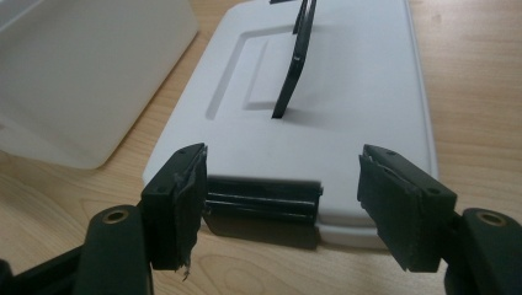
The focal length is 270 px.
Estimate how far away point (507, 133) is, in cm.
15.6
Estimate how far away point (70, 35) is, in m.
0.20
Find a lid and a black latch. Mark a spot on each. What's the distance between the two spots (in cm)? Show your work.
Lid: pixel (345, 92), depth: about 17.3 cm
Black latch: pixel (262, 203), depth: about 14.2 cm
Difference in the image plane: about 8.4 cm
Depth difference = 17.3 - 14.2 = 3.1 cm
Straight-line distance = sqrt(difference in the image plane^2 + depth difference^2) = sqrt(8.4^2 + 3.1^2) = 9.0 cm
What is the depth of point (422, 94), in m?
0.16
